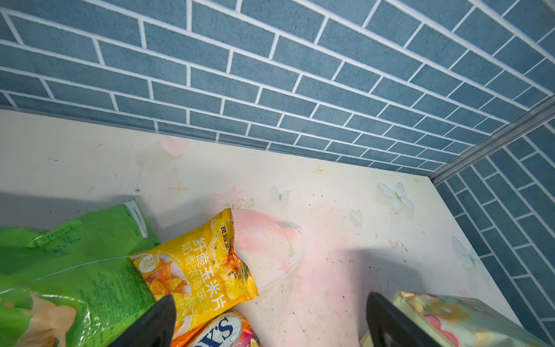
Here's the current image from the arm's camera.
Input: If someone at the camera is told to take the leftmost of the two, which do they pick, the green packet at pixel (90, 255) or the yellow-orange packet at pixel (204, 264)? Answer in JSON.
Output: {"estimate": "the green packet"}
Input: If the yellow-orange packet at pixel (204, 264) were pushed straight toward the green packet at pixel (90, 255), which way would it move from the camera's view, right or left? Answer in JSON.
Output: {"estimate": "left"}
